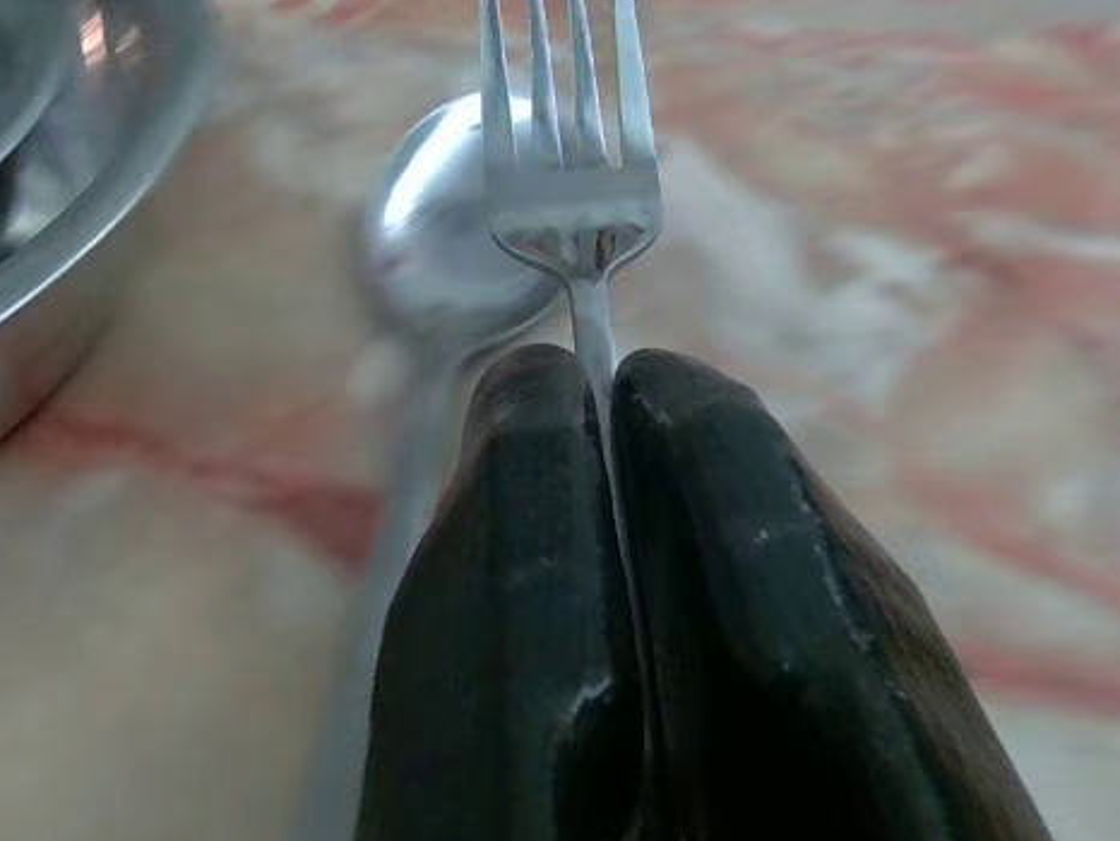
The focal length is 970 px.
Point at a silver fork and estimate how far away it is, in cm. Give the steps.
Position in the image: (578, 212)
Opposite edges: (485, 197), (658, 181)
Apparent size = √((658 − 485)² + (197 − 181)²) = 174 px
Physical size ≈ 2.4 cm
Distance = focal length × physical size ÷ apparent size = 970 × 2.4 ÷ 174 = 13.4 cm
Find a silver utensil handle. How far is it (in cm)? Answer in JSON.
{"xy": [395, 541], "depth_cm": 13.8}
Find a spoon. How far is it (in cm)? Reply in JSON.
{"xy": [433, 267], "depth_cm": 16.9}
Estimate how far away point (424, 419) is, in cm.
15.4
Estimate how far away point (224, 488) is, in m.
0.145
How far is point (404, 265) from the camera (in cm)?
17.0
